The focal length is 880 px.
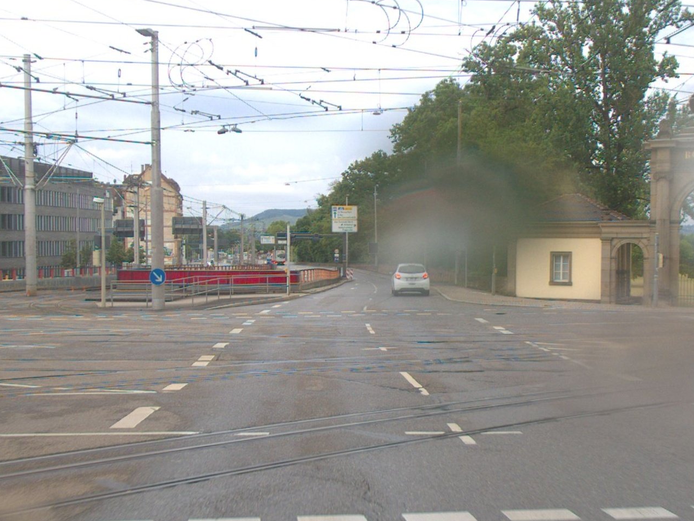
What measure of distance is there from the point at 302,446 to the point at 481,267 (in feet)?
177

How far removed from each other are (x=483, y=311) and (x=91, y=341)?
13905 millimetres

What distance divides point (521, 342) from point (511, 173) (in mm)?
38574

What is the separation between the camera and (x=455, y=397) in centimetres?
1099

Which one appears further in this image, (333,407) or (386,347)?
(386,347)

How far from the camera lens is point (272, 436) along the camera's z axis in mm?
8567

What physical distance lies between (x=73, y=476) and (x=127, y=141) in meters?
26.5

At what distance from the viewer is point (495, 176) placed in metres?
54.9

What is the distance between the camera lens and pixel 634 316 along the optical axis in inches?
1039

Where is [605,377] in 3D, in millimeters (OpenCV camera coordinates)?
(3939, 1700, 13251)

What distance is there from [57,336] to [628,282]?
128 ft

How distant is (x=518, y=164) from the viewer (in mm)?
54635

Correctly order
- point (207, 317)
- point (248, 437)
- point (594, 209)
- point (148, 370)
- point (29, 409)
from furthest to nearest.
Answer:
point (594, 209)
point (207, 317)
point (148, 370)
point (29, 409)
point (248, 437)

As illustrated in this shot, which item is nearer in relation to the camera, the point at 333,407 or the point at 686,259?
the point at 333,407

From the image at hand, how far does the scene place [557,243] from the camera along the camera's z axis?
48.6m

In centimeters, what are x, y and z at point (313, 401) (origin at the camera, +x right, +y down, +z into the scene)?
(-40, 160, 1052)

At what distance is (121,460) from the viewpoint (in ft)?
24.2

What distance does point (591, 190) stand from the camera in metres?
60.2

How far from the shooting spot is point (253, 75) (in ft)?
64.1

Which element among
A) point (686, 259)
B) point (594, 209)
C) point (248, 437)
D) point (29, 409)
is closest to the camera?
point (248, 437)

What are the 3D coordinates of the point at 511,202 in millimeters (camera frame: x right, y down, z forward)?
(10040, -3379, 53701)

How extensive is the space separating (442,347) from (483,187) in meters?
38.4

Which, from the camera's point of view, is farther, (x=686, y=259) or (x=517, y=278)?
(x=517, y=278)
